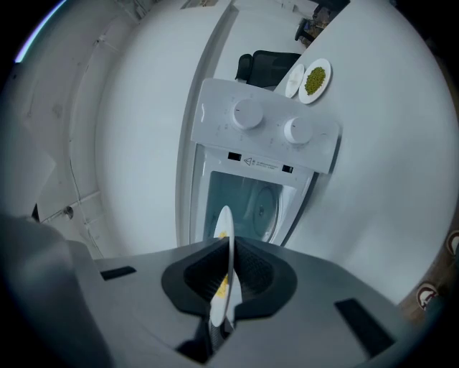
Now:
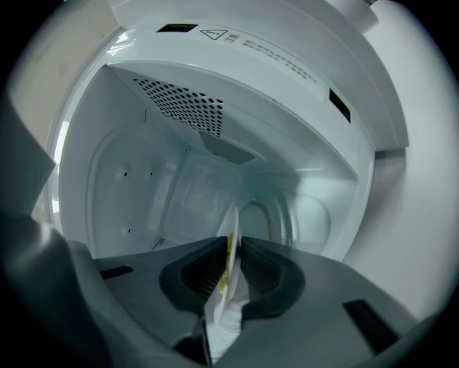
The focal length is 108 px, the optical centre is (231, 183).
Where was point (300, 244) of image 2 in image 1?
[281, 207]
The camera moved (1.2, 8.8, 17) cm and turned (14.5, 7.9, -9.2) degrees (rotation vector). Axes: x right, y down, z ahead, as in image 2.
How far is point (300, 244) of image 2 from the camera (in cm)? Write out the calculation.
In image 1: (281, 207)
Lens distortion: too large to triangulate
Estimated depth ≈ 8.6 cm
